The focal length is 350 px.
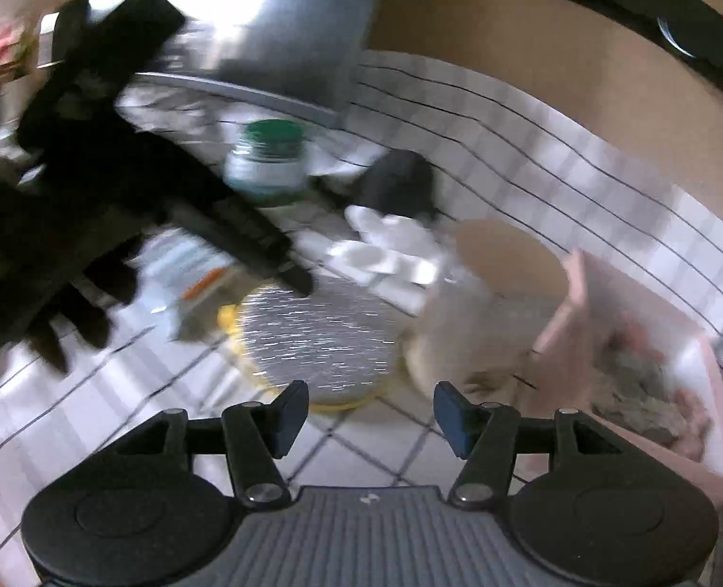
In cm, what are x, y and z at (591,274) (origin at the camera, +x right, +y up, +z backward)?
(21.6, 2.0, -28.5)

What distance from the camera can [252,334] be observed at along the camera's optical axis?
8.18 inches

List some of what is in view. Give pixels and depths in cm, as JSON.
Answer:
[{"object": "disc", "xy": [317, 336], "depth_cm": 21.6}, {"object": "white sock", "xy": [389, 250], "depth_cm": 28.9}]

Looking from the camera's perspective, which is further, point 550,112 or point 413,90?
point 413,90

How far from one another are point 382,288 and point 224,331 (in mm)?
128

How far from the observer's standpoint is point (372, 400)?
20.8cm

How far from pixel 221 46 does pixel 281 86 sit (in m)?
0.125

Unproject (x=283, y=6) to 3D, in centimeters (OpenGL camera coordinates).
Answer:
(-8.2, 29.5, -27.0)

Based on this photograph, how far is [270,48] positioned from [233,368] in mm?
320

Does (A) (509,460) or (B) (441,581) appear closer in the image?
(B) (441,581)

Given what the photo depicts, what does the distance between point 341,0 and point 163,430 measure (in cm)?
34.6

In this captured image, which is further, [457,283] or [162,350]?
[162,350]

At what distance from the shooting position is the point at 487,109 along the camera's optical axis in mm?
329

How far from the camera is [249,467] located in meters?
0.062

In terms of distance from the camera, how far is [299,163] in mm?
314

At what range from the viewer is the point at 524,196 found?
350 mm

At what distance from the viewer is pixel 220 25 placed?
1.043 feet

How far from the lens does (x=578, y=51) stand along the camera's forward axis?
25.7cm
